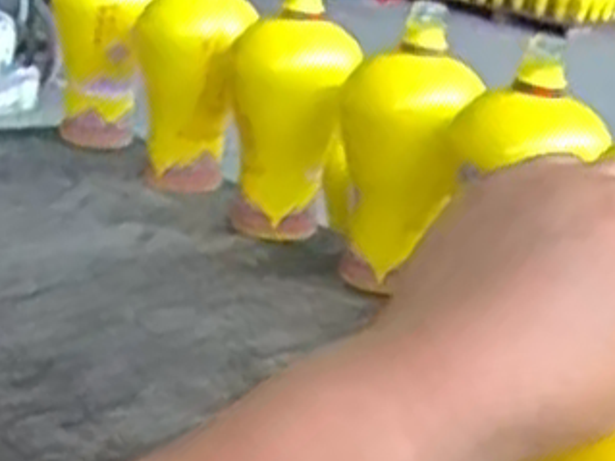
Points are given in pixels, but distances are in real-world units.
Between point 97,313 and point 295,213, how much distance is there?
0.233 m

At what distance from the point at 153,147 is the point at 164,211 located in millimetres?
100

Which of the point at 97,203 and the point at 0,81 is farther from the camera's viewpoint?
the point at 0,81

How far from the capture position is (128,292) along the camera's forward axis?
0.889 m

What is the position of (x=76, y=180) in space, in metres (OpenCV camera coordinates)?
(-0.183, -0.040, 1.054)

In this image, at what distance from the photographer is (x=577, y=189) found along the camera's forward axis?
0.387 m

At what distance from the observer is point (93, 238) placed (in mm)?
976

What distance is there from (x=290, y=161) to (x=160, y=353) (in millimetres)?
262

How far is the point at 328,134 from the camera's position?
1.027 meters

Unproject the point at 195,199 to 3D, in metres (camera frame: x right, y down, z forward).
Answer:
(-0.091, -0.025, 1.088)

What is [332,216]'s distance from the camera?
3.444 ft

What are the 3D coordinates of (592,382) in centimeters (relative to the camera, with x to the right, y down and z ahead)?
(7.7, 4.1, 36.4)

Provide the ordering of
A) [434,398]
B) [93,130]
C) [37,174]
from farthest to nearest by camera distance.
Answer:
[93,130] → [37,174] → [434,398]

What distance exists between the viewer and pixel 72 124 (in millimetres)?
1139

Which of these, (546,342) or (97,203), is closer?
(546,342)

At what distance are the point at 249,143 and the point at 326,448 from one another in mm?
733

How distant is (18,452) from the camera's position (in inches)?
27.37

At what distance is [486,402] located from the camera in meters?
0.349

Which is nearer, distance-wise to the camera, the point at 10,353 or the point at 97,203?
the point at 10,353

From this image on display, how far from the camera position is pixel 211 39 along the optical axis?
42.35 inches

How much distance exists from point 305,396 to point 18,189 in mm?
680

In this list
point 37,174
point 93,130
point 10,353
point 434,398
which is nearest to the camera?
point 434,398

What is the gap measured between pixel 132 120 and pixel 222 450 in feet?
2.780
